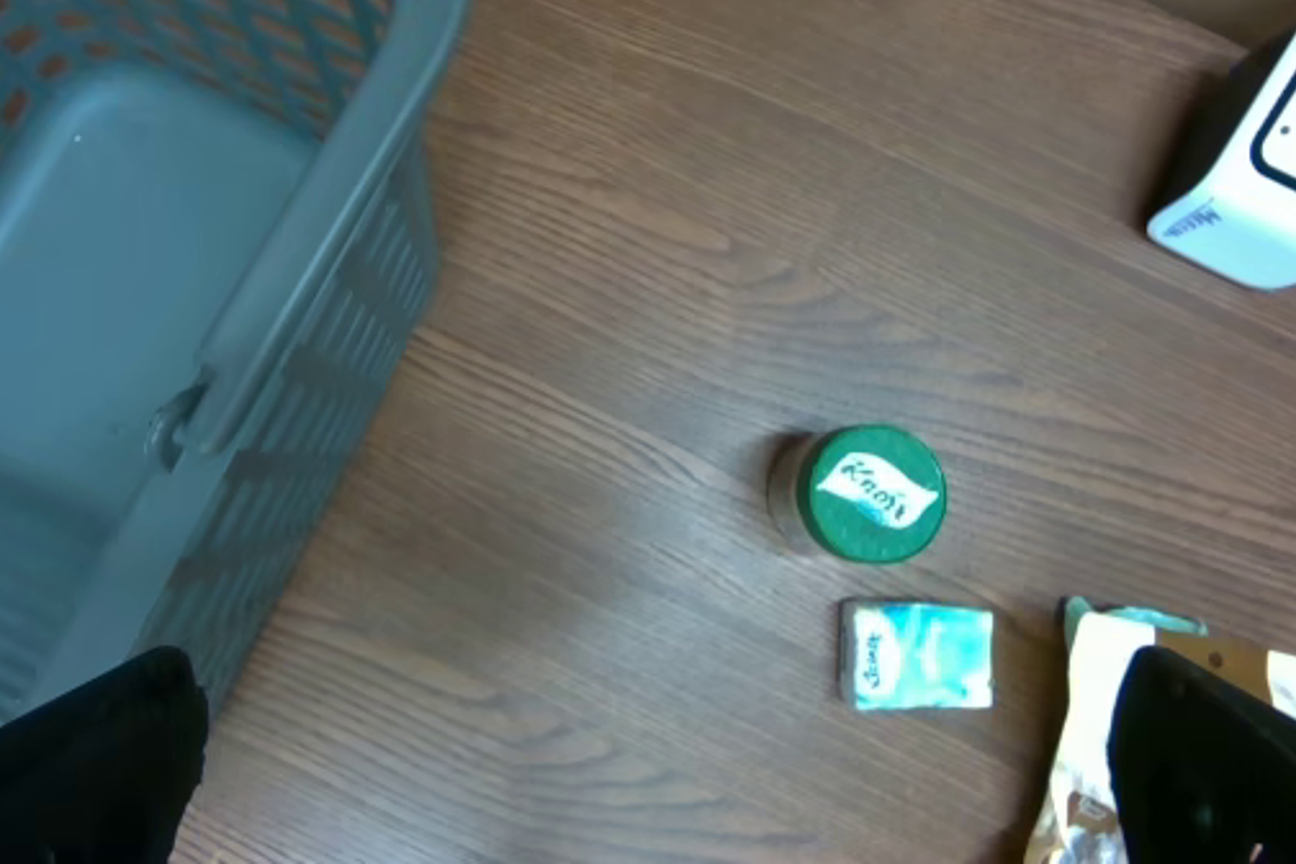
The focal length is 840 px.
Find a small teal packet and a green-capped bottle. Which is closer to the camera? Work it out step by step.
Small teal packet: at (911, 644), depth ≈ 43.6 cm
Green-capped bottle: at (855, 492), depth ≈ 38.7 cm
Depths: 38.7 < 43.6
Answer: green-capped bottle
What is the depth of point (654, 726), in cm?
45.4
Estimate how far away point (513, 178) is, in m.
0.48
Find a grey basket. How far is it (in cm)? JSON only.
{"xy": [111, 237], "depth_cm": 44.5}
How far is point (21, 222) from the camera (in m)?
0.44
